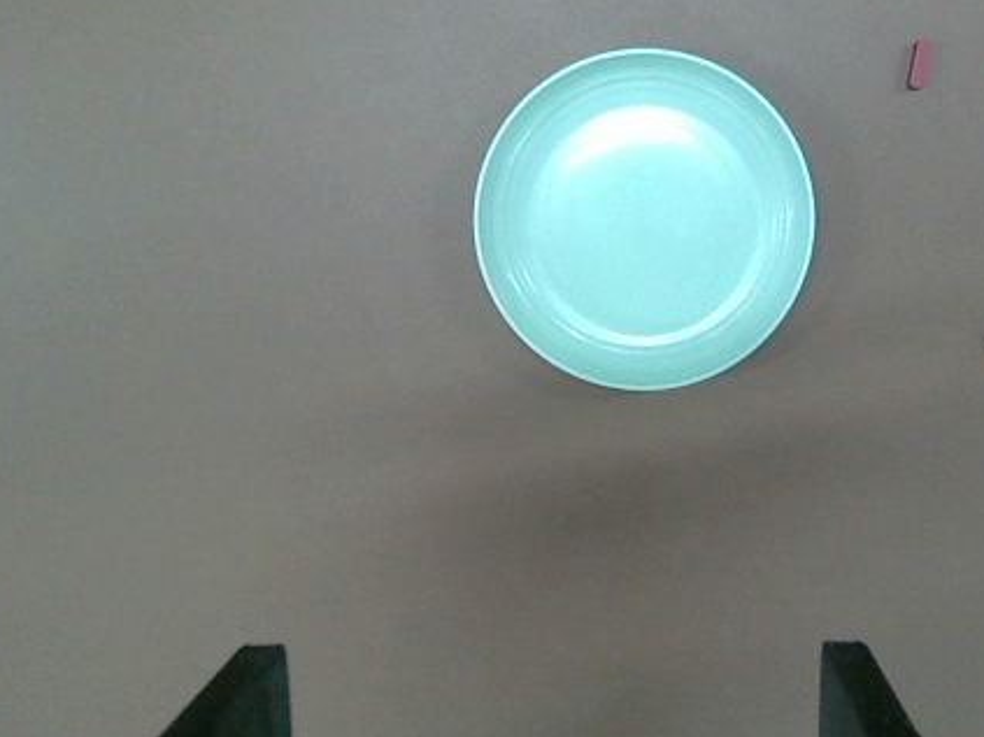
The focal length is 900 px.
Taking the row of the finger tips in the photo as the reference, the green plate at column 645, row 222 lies above it.
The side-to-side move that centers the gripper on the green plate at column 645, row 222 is 0.028 meters to the right.
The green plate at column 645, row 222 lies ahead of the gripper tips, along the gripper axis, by 0.384 meters.
